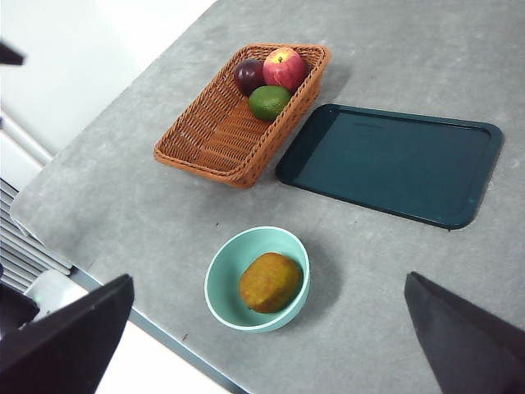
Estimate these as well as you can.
Input: Please report the distance between the fingertips and the bowl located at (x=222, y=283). Roughly is fine.
Output: roughly 13 inches
Input: The flat black tray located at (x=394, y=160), left of the hand or right of it?
Output: Hmm, right.
Input: if the hand moves 33 inches straight ahead, does it still fall short of the flat black tray
Output: no
Input: How far ahead along the tool axis is the yellowish fruit from the TCP? Roughly is fine.
Output: About 9 inches, forward only.
